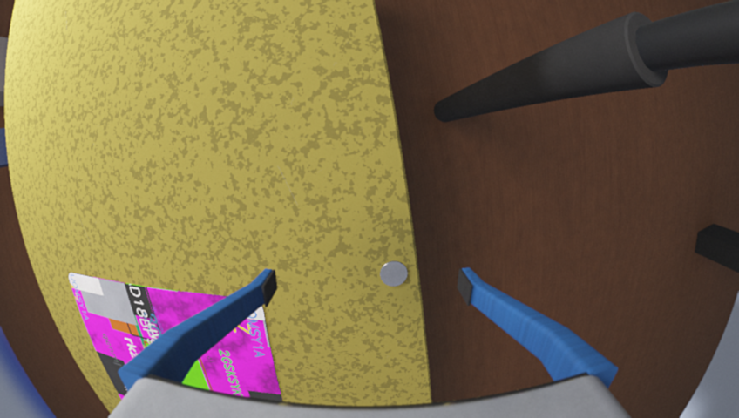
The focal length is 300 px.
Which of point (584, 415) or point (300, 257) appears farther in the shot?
point (300, 257)

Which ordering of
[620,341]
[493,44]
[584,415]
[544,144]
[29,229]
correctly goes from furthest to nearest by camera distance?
[620,341] → [544,144] → [493,44] → [29,229] → [584,415]

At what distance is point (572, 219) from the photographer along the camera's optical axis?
122.6 cm

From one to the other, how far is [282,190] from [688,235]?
2.588 m

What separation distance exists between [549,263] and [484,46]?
1.039m

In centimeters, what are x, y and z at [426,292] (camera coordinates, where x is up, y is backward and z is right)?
(-36.7, -128.3, 25.2)

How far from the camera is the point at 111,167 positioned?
0.238 m

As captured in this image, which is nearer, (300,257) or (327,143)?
(327,143)

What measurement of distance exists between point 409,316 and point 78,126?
0.428m

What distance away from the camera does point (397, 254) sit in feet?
0.861

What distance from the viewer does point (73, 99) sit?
0.713ft

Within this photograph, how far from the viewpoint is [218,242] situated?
257 mm

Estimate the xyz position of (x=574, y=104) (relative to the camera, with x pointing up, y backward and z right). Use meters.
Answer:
(0.478, -1.108, 0.943)

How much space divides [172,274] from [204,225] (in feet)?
0.245

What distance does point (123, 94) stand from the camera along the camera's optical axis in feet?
0.728

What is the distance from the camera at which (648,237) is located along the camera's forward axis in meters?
1.267

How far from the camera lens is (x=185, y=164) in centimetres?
24.0
